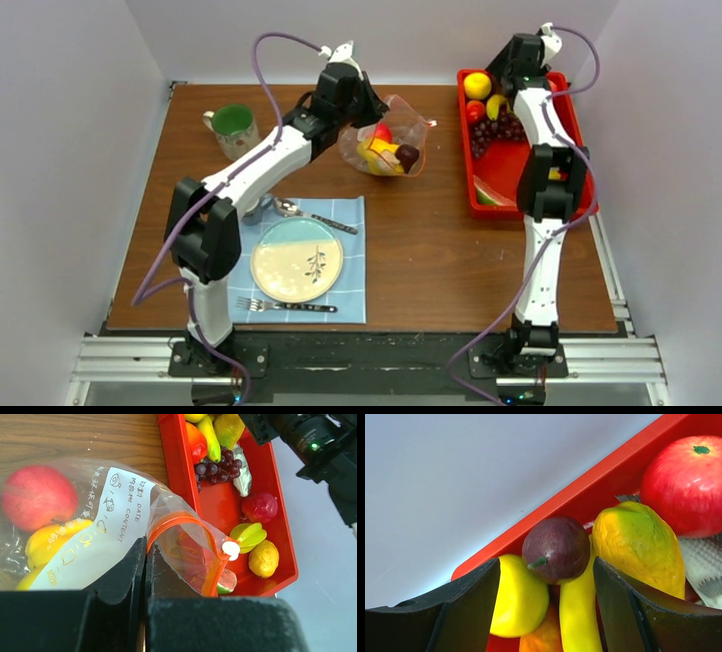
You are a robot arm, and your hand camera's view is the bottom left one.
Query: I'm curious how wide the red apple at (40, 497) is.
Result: I'd say 81 mm.
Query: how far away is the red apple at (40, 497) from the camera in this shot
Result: 265 mm or so.
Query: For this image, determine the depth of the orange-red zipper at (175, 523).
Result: 144 mm or so.
